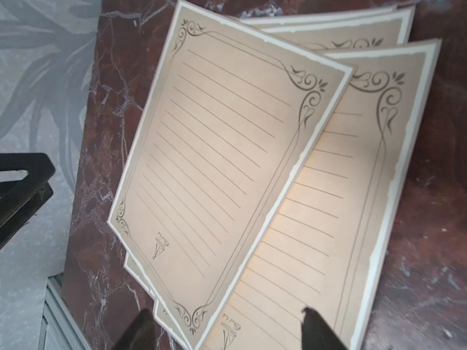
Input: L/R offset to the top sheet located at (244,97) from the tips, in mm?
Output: right 13 millimetres
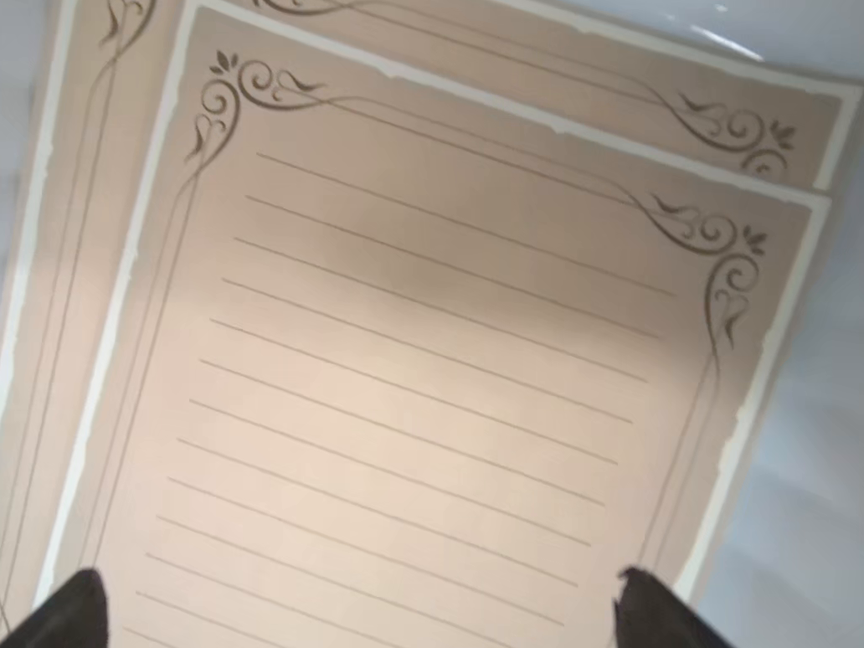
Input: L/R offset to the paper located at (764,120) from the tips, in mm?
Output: right 108 millimetres
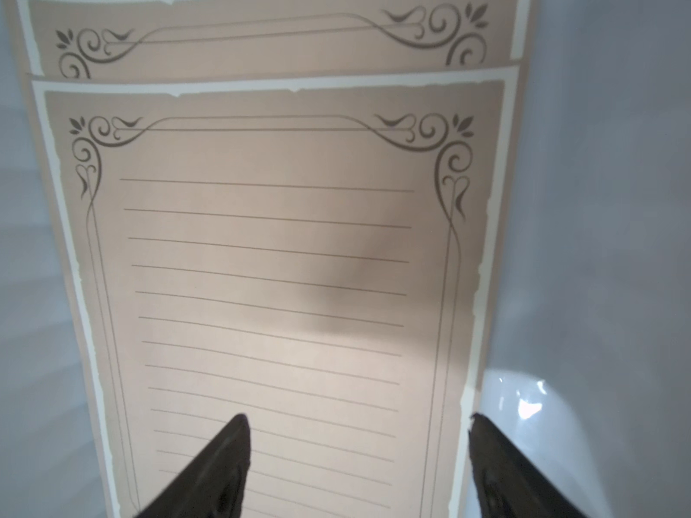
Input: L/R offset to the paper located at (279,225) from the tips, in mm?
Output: left 32 millimetres
